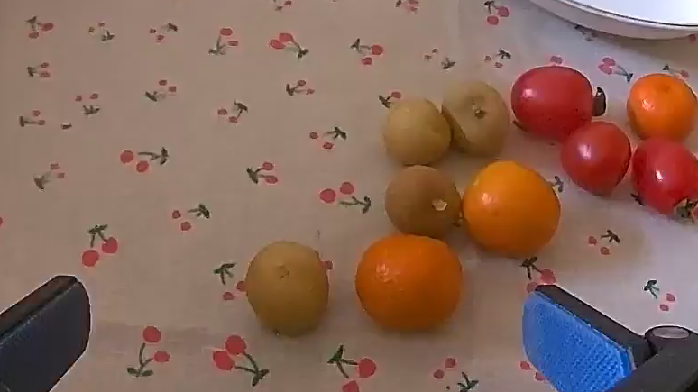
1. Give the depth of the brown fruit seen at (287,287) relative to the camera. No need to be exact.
~21cm
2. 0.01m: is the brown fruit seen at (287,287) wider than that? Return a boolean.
true
